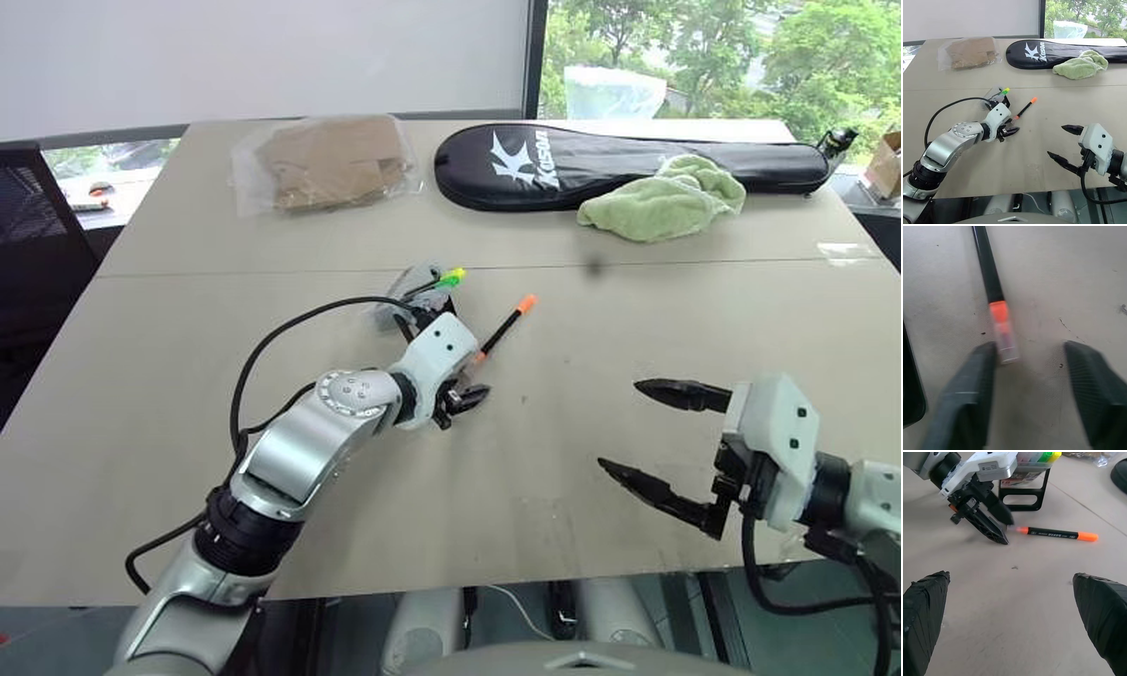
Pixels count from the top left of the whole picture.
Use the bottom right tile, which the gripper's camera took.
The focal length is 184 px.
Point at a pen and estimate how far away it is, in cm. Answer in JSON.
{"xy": [1057, 534], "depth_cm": 26.9}
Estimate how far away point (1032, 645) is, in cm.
17.6
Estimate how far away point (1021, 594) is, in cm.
21.0
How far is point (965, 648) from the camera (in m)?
0.172
